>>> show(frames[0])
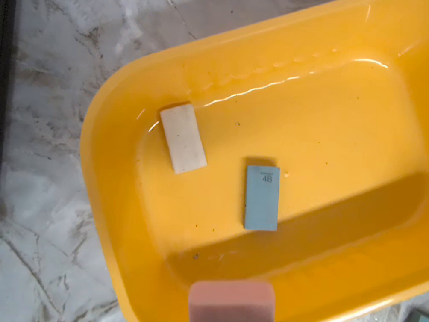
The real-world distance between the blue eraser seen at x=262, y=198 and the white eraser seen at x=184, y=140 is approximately 0.068 meters.
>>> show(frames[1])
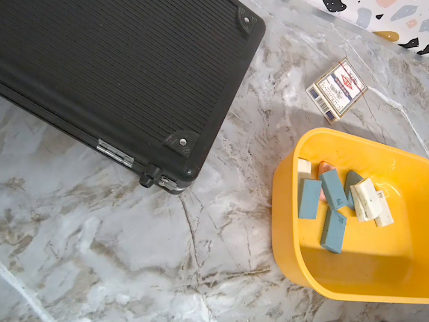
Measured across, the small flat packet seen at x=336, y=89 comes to 0.057 meters.
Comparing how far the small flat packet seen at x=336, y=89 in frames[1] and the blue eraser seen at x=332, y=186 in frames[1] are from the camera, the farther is the small flat packet.
